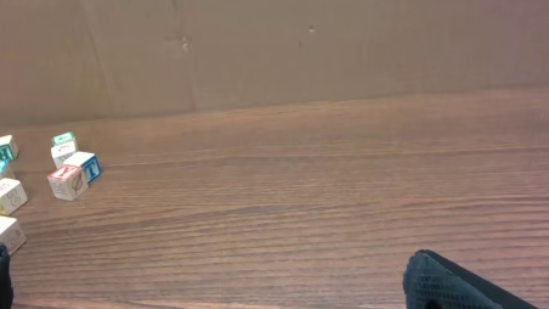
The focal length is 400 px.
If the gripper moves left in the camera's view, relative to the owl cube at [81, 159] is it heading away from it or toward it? Toward it
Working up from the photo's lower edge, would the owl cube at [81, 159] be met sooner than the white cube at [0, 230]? No
